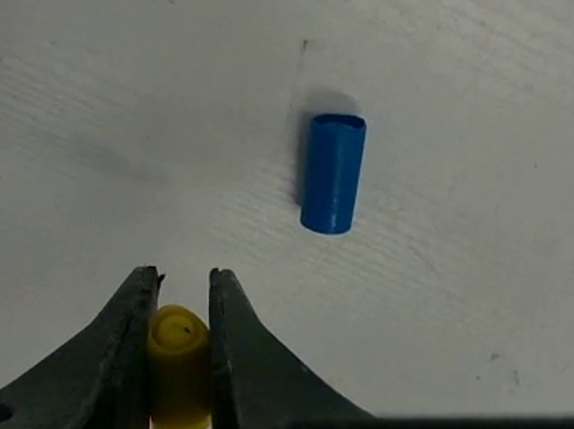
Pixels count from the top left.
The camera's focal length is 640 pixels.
How far off is pixel column 178, row 27 from whoever took this picture?
A. 4.4 centimeters B. 16.5 centimeters C. 8.5 centimeters
B

Which one is more in the foreground, pixel column 296, row 0 or pixel column 165, row 237?
A. pixel column 165, row 237 B. pixel column 296, row 0
B

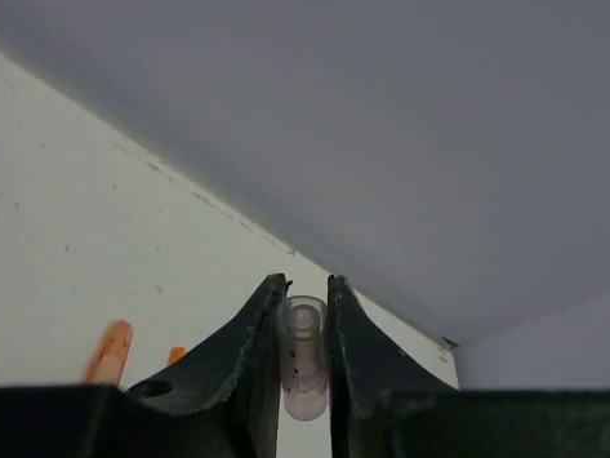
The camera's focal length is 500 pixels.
How far off is pixel column 382, row 85 from whoever took this picture?
A. 56.8 centimeters B. 31.8 centimeters C. 181.0 centimeters D. 101.4 centimeters
A

Which one is more in the foreground, pixel column 544, row 236 or pixel column 227, row 10?
A. pixel column 544, row 236 B. pixel column 227, row 10
B

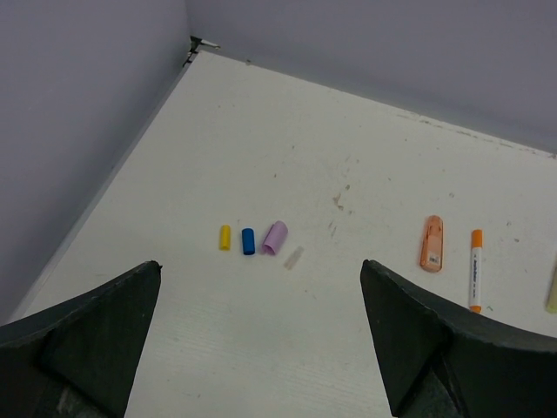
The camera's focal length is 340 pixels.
How far off is pixel column 62, row 103 from whoever took this picture?
A. 58.6 centimeters B. 38.1 centimeters
B

Which one is more in the foreground, pixel column 174, row 91 or pixel column 475, row 315?
A. pixel column 475, row 315 B. pixel column 174, row 91
A

